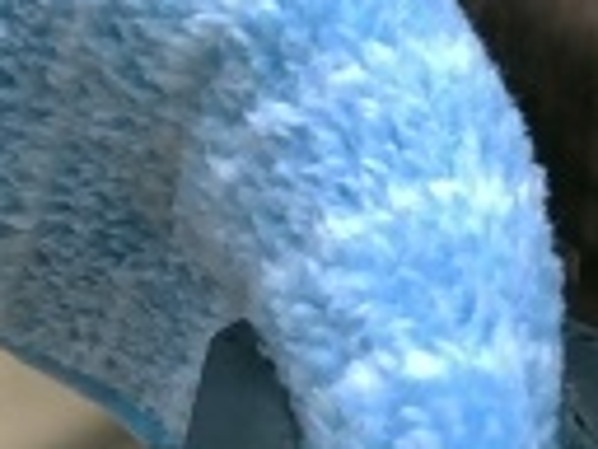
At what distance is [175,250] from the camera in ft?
0.334

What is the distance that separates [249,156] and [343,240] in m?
0.011

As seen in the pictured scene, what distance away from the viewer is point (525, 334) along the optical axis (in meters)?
0.086

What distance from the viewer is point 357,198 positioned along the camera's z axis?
8.4 centimetres

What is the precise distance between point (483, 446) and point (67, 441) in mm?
138

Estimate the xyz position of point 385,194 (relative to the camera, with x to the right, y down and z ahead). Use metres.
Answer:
(0.007, -0.002, 0.084)

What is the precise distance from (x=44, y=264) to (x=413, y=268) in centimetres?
4.3

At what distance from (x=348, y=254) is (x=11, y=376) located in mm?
146

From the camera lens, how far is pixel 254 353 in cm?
9.5

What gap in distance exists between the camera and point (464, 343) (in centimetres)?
8.3

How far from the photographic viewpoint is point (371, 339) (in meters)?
0.082

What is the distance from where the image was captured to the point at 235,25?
85 millimetres

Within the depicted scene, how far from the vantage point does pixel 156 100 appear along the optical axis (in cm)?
9.0

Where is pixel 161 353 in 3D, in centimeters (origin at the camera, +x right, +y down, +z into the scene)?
(-1.6, 1.5, 11.7)

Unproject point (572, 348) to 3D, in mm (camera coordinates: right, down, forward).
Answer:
(26, 12, 96)

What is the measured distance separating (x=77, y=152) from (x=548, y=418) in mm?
49

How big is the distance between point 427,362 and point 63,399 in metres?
0.141

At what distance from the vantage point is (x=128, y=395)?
0.127 m
